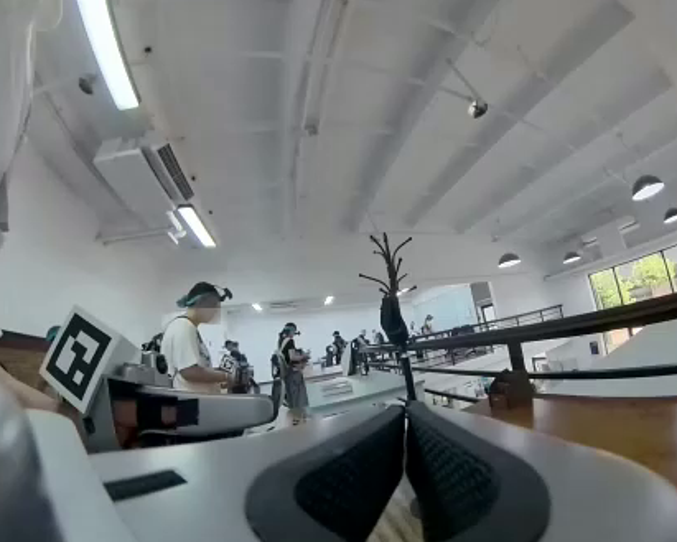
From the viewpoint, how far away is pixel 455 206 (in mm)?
4994

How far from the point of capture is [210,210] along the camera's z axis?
4376 millimetres

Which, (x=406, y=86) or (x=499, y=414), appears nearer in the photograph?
(x=499, y=414)

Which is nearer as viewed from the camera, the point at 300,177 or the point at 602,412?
the point at 602,412

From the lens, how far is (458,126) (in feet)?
9.862

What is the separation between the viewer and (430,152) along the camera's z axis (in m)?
3.576

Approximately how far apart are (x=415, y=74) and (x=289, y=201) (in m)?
2.699

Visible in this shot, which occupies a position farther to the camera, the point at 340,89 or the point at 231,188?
the point at 231,188

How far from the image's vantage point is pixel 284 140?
3026 millimetres

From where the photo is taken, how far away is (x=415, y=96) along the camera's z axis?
2.592 metres

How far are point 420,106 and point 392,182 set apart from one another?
1.757m

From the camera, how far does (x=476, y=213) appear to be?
5.168 metres

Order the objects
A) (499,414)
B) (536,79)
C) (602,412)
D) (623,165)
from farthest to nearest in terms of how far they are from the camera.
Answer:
(623,165) → (536,79) → (499,414) → (602,412)

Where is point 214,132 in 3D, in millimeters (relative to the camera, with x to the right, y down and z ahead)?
(-1594, -1679, 2939)

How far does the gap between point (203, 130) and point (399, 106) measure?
2399mm

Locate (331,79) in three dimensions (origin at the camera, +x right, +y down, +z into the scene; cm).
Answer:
(-17.9, -202.4, 239.6)

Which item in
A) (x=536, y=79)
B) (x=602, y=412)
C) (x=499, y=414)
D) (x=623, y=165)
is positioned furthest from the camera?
(x=623, y=165)

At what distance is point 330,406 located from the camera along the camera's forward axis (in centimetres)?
154.6

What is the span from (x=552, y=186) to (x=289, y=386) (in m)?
6.197

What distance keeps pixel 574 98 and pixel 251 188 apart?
496.4 centimetres

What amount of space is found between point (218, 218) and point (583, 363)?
33.084 ft

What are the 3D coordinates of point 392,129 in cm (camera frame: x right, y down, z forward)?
(64.4, -193.4, 312.1)

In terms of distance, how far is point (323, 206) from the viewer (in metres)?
4.783
